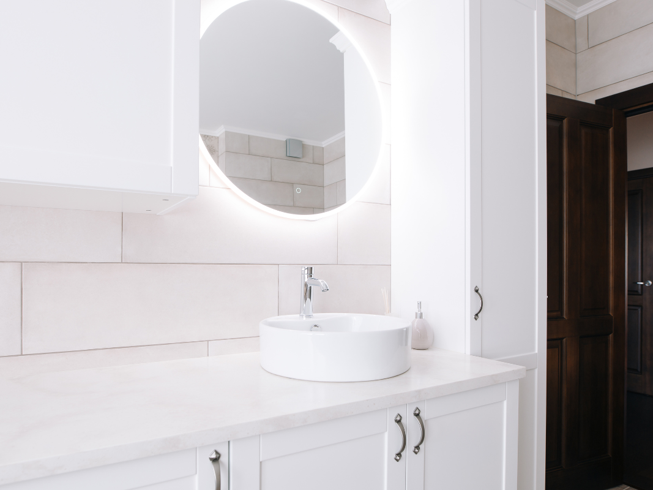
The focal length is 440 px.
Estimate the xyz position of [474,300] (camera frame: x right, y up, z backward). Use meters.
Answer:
(0.49, -0.18, -1.46)

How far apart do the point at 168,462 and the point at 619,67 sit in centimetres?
277

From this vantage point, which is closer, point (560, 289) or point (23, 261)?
point (23, 261)

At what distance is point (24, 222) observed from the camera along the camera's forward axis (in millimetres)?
1115

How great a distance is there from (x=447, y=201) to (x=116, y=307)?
43.6 inches

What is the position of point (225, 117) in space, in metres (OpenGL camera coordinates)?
(-0.34, 0.42, -1.45)

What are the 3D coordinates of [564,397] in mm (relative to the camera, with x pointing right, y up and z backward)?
(1117, -715, -2076)

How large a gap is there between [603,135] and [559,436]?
150 centimetres

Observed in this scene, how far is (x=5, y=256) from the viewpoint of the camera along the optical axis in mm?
1092

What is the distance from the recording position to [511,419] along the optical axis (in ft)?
4.21

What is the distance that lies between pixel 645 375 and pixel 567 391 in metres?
2.38

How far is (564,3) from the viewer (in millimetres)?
2478

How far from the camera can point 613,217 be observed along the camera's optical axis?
7.36ft

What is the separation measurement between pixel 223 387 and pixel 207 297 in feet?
1.32

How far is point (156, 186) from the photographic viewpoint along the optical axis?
0.95 metres

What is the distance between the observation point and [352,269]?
5.52 ft

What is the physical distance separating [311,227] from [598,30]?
2127 millimetres

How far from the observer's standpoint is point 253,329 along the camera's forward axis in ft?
4.75

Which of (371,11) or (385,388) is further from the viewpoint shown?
(371,11)

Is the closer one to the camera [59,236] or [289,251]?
[59,236]

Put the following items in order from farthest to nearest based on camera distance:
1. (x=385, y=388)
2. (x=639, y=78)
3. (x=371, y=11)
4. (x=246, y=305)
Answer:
(x=639, y=78)
(x=371, y=11)
(x=246, y=305)
(x=385, y=388)

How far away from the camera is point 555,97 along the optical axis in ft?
6.80

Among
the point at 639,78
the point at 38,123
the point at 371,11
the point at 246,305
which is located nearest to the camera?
the point at 38,123
